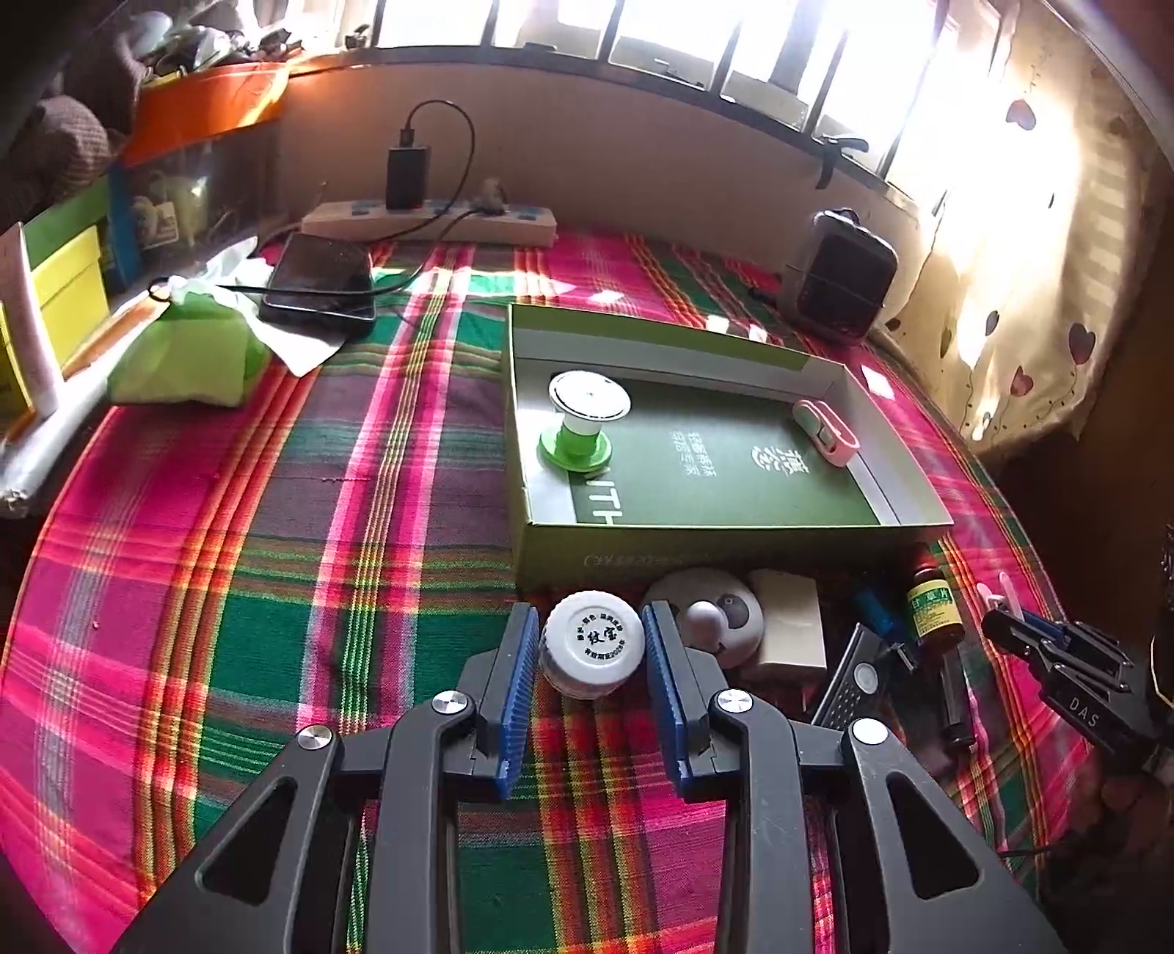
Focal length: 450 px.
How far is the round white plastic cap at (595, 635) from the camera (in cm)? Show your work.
Physical size ~ 2.9 cm
Edges: (584, 700), (603, 591)
Size in the image = sqrt((603 - 584)**2 + (700 - 591)**2) = 111 px
Depth = focal length * physical size / size in the image = 450 * 2.9 / 111 = 11.8 cm
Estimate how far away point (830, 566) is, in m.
0.194
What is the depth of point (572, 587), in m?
0.163
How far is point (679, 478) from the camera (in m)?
0.212
